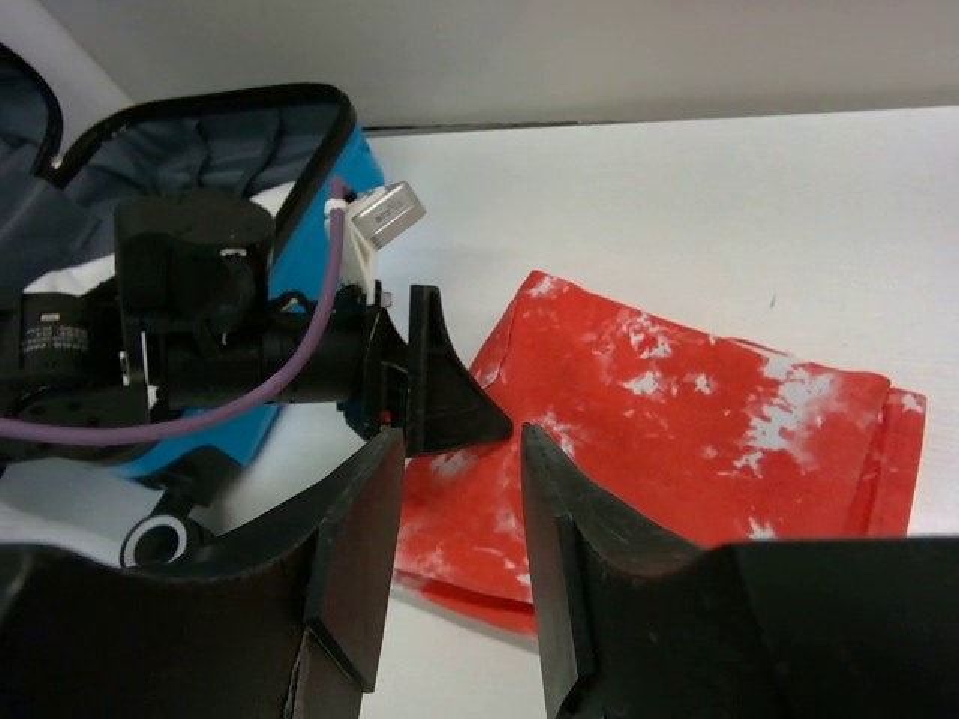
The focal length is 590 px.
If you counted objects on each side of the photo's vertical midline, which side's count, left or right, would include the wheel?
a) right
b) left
b) left
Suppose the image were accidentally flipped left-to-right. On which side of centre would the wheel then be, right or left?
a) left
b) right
b) right
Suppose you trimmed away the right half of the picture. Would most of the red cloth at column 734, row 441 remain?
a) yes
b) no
b) no
